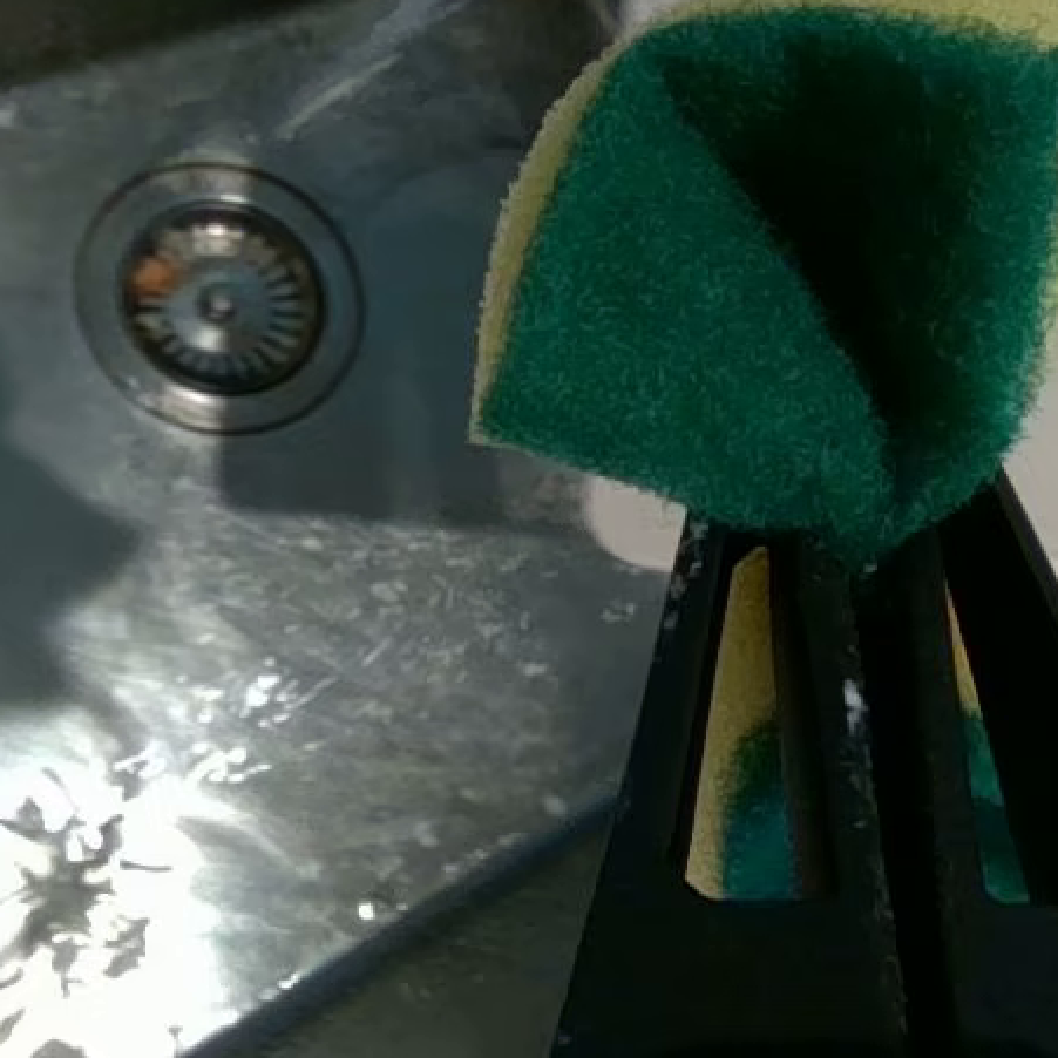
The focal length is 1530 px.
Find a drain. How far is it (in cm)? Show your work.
Pixel: (212, 273)
Edges: (80, 299), (355, 299)
Apparent size = 355 - 80 = 275 px
Actual size ~ 11.4 cm
Depth = focal length * actual size / apparent size = 1530 * 11.4 / 275 = 63.4 cm
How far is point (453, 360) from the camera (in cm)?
69.7
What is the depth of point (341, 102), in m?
0.701
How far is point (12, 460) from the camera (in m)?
0.603
